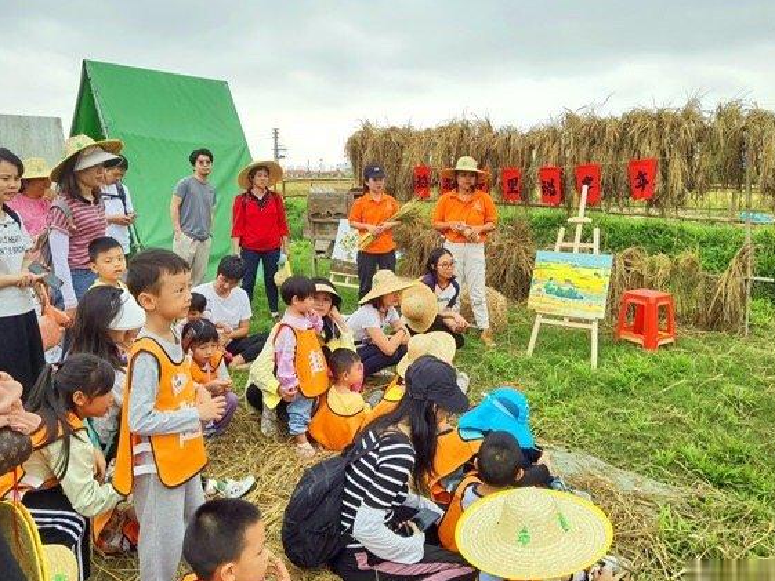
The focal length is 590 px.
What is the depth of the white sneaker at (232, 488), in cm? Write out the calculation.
Edge pixels: (203, 487), (255, 484)
Physical size parallel to the image plane ≈ 29.9 cm
Size in pixels = √((255 - 203)² + (487 - 484)²) = 52 px
Depth = focal length × physical size / size in pixels = 590 × 29.9 / 52 = 339.2 cm
